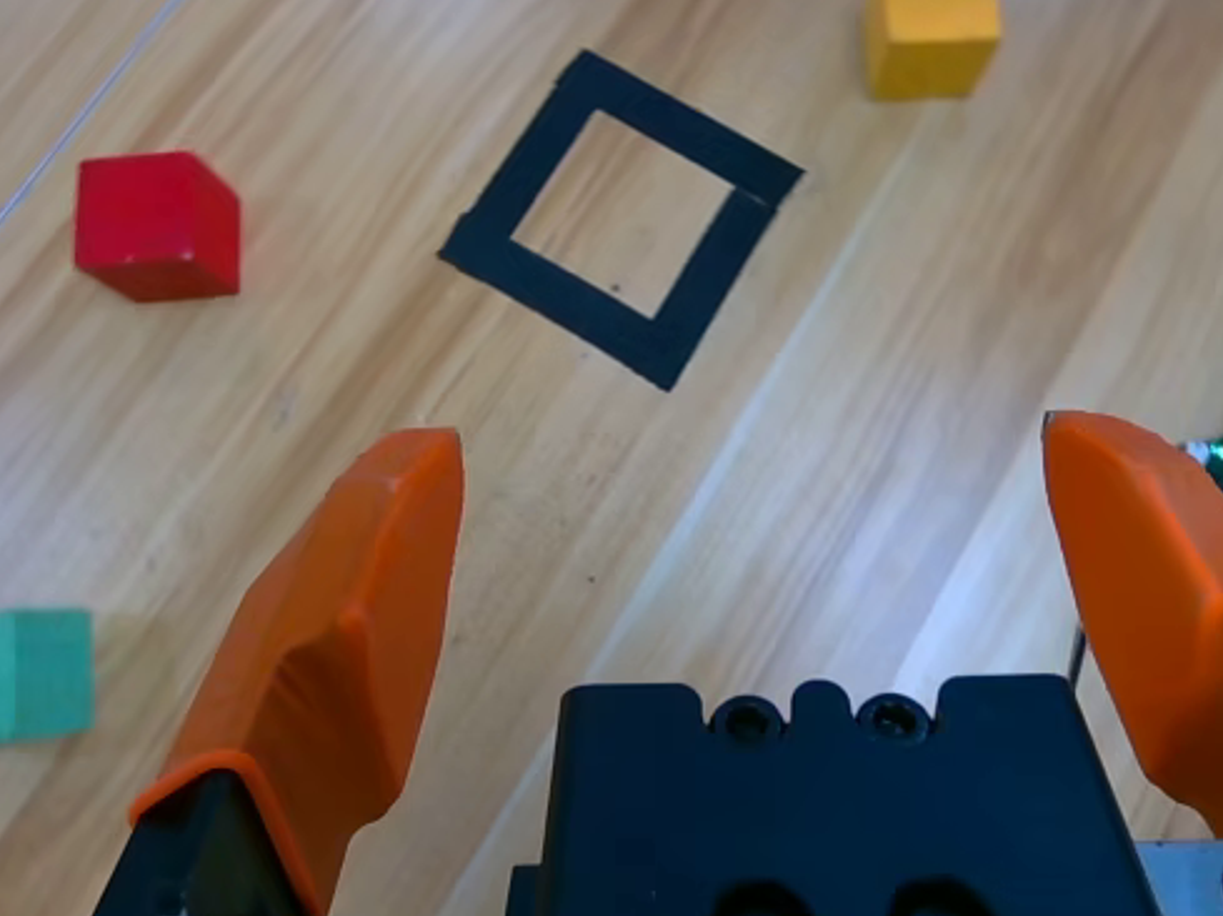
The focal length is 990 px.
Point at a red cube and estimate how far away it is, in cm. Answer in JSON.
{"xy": [158, 226], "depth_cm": 33.1}
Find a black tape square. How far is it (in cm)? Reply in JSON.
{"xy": [691, 121], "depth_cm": 38.3}
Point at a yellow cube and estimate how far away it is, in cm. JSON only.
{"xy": [934, 18], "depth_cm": 34.9}
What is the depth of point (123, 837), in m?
0.326
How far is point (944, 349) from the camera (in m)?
0.363
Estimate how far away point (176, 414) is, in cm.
35.9
